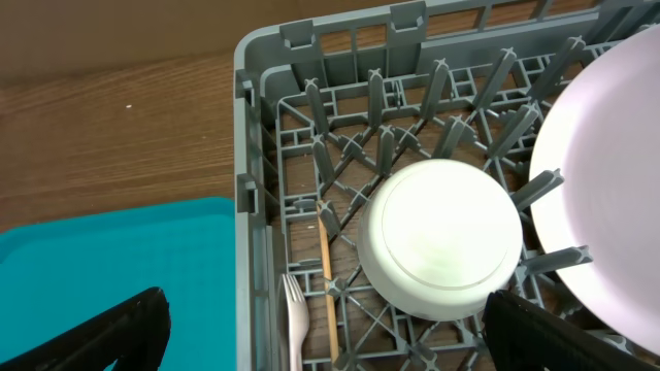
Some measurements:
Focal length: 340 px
(1) 0.4 metres: is the upturned white bowl at <446, 239> farther than that from the camera? Return a boolean.
Solution: False
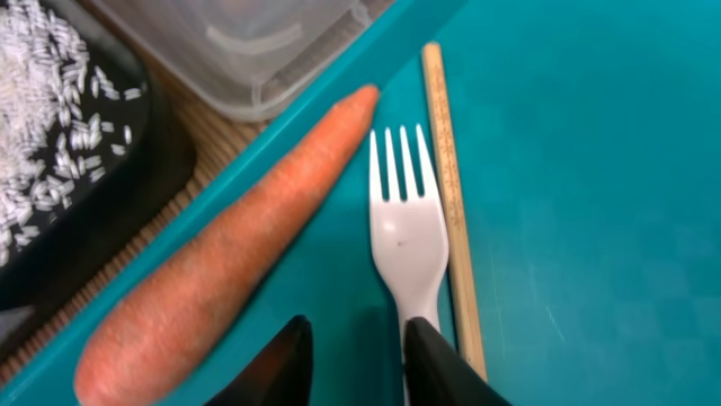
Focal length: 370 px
(2) 0.06 metres: is the teal tray at <586, 169> farther than that from the camera? Return a boolean.
Solution: True
